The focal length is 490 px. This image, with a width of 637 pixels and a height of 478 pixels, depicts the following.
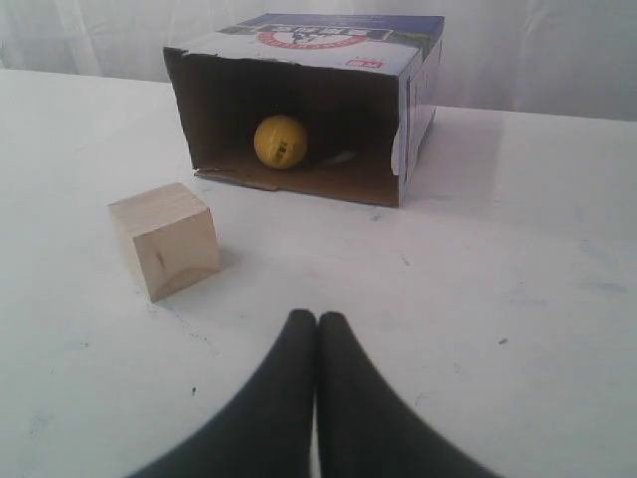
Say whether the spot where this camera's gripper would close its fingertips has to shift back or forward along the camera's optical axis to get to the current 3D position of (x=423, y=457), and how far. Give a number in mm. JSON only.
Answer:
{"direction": "back", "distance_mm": 57}

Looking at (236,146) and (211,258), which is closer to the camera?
(211,258)

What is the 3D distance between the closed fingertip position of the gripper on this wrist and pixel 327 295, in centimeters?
26.3

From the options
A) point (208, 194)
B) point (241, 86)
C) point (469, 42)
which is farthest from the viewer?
point (469, 42)

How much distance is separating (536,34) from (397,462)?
74.1 cm

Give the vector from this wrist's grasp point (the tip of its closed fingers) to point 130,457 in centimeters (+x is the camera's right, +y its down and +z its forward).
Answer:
(-10.4, 10.3, 15.8)

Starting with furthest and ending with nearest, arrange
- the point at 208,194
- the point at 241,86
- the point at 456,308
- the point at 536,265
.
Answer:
1. the point at 241,86
2. the point at 208,194
3. the point at 536,265
4. the point at 456,308

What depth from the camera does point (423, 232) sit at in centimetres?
44.4

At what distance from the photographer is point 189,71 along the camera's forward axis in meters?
0.501

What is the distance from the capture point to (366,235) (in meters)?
0.445

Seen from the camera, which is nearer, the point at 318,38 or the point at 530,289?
the point at 530,289

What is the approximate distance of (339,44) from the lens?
484 millimetres

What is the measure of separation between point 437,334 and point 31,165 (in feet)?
1.699

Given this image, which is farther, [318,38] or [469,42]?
[469,42]

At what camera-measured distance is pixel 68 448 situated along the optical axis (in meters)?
0.284

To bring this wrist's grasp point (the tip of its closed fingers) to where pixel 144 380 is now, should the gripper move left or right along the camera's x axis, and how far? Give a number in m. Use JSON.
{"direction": "left", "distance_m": 0.112}

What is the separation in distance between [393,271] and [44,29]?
3.122 ft

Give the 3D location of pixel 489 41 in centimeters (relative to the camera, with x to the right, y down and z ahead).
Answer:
(24.6, -25.2, 70.8)

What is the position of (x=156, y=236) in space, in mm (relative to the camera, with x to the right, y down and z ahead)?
(-118, 14, 360)

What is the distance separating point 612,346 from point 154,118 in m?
0.618

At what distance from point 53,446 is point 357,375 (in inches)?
10.81

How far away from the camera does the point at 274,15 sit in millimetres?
634

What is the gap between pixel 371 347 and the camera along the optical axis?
33.6 centimetres

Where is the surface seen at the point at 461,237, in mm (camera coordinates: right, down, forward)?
(128, 18, 436)

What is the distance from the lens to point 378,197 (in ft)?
1.596

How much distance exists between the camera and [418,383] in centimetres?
31.0

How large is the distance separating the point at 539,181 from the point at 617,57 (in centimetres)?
28.9
